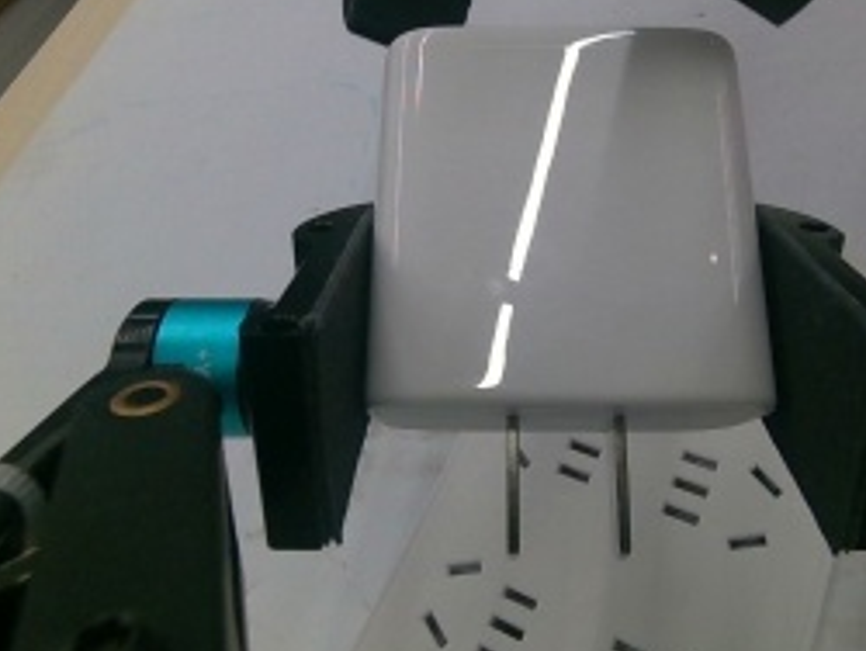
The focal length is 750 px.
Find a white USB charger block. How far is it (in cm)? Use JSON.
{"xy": [569, 233], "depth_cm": 9.5}
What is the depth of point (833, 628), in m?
0.162
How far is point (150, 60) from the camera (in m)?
0.400
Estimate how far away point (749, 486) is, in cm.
15.8
